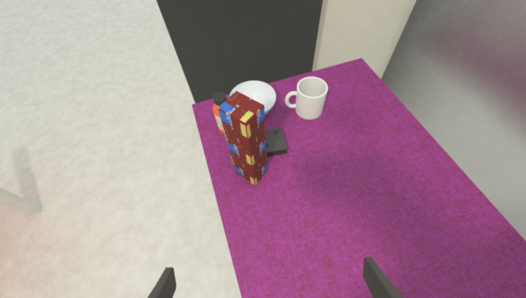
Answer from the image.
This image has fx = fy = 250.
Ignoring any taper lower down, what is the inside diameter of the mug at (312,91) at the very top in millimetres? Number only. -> 66
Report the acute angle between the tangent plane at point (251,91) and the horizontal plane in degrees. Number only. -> 54
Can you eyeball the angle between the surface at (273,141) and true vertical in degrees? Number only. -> 90
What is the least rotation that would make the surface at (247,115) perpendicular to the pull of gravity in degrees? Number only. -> 0
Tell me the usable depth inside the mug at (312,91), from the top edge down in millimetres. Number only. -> 75
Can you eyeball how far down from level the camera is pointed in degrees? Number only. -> 57
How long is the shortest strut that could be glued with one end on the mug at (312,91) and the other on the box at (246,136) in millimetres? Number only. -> 170
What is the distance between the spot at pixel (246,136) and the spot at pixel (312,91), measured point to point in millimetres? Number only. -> 332
